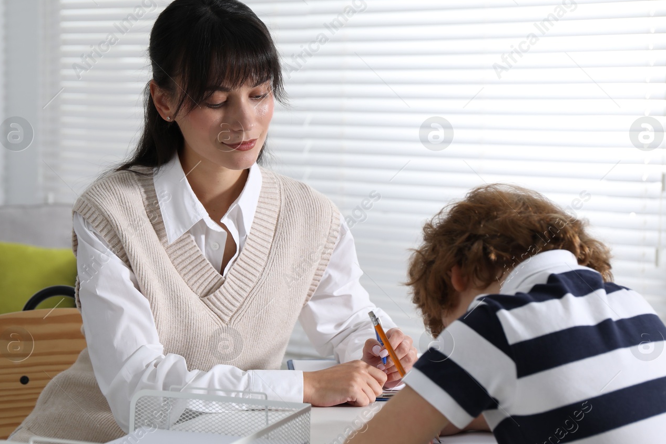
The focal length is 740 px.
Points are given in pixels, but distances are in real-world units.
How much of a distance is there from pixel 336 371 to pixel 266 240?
0.32m

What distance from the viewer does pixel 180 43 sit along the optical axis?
1357 mm

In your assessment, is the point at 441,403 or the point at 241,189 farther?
the point at 241,189

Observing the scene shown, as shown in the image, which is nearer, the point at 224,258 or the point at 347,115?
the point at 224,258

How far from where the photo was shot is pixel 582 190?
2270 millimetres

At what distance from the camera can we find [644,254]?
86.7 inches

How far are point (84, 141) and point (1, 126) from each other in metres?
0.51

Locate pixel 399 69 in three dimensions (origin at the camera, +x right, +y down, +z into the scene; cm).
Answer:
(23, -53, 254)

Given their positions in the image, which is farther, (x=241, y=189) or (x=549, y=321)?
(x=241, y=189)

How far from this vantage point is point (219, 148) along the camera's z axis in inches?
54.0

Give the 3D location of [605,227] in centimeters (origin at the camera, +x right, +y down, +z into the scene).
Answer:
(83, 2, 224)

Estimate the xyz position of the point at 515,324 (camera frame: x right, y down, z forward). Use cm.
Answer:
(20, 11, 82)

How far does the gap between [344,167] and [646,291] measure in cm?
108

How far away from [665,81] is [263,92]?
1344 mm

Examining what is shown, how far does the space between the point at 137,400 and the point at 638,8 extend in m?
1.86

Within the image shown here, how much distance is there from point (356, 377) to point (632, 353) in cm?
51

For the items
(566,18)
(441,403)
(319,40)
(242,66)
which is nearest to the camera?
(441,403)

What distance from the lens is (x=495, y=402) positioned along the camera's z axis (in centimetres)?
85

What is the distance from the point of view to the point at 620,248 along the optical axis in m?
2.24

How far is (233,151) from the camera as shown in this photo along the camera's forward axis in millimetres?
1368

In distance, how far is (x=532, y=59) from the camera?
2330mm

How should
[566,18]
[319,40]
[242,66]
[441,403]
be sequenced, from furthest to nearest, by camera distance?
[319,40], [566,18], [242,66], [441,403]

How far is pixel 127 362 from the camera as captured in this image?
1.19m
